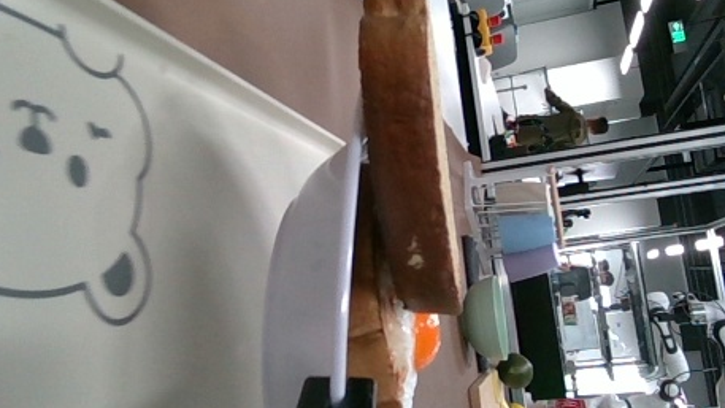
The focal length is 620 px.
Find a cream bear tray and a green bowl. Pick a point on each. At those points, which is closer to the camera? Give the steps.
Cream bear tray: pixel (80, 188), depth ≈ 20.2 cm
Green bowl: pixel (483, 323), depth ≈ 93.4 cm
Depths: 20.2 < 93.4
Answer: cream bear tray
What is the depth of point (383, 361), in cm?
17.8
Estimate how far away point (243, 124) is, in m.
0.324
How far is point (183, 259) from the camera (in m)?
0.253
